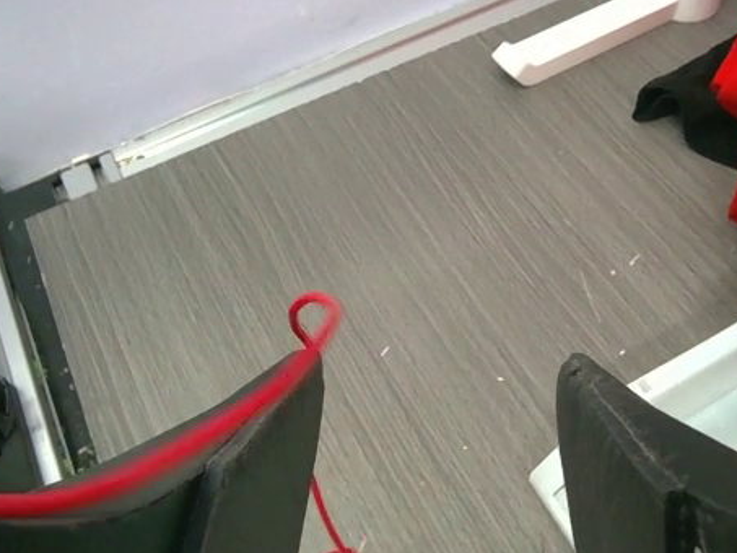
The point at x=397, y=478 appears at a camera distance of 37.5 cm.
Checking the point at x=488, y=204 against the point at x=171, y=23, the farther from the camera turns out to be the point at x=171, y=23.
Of the two, the point at x=392, y=469 and the point at x=54, y=238, the one nearest the camera is the point at x=392, y=469.
A string stretched from the point at x=7, y=332 to the point at x=430, y=217 would measure 27.5 cm.
The point at x=430, y=217 appears at a camera distance of 46.9 cm.
